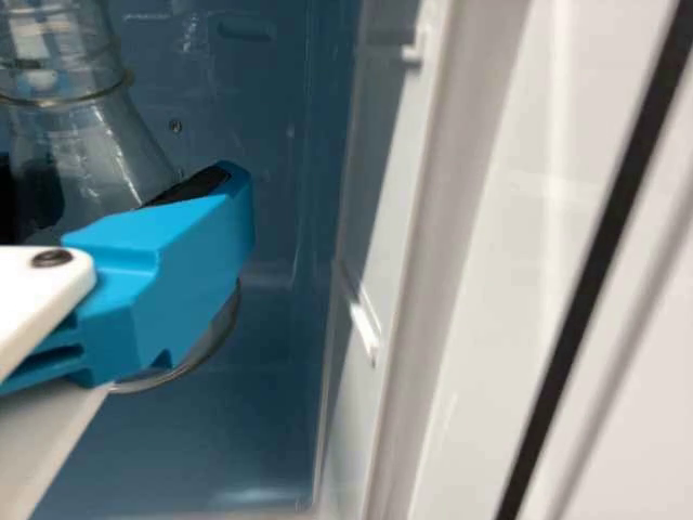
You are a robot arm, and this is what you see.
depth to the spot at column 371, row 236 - 6.3 in.
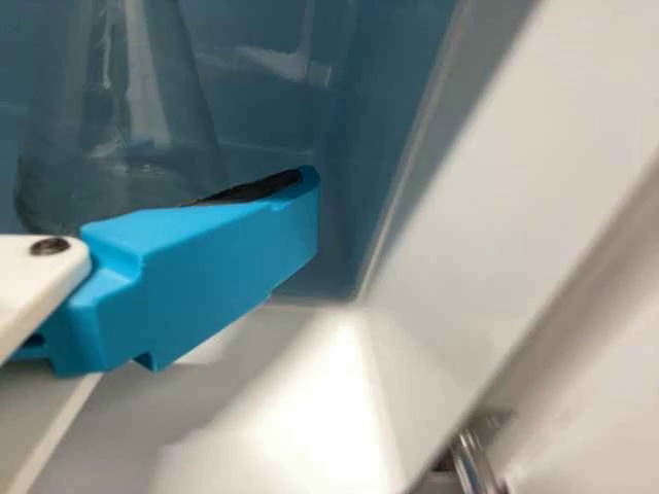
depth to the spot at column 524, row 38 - 4.4 in.
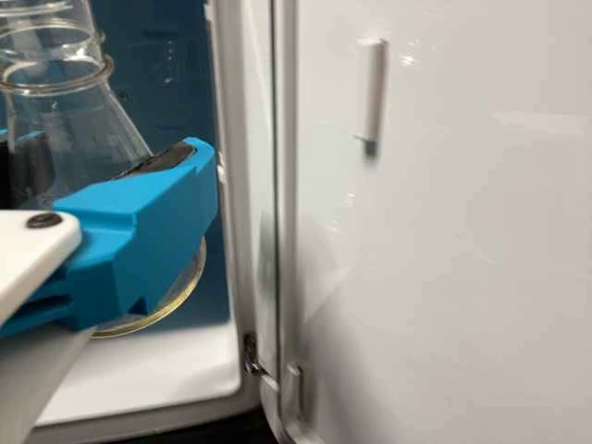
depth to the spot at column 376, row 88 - 5.7 in.
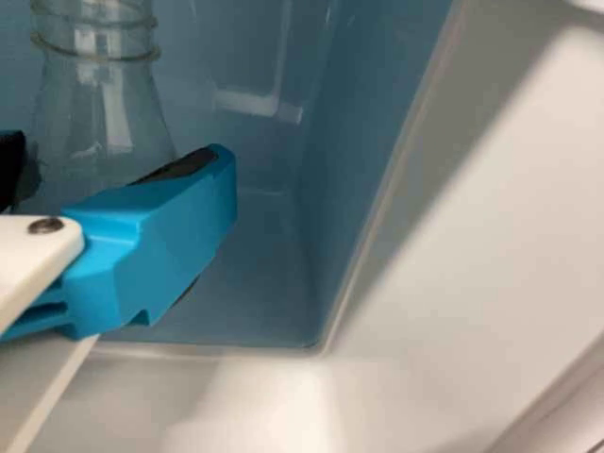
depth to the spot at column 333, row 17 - 9.3 in.
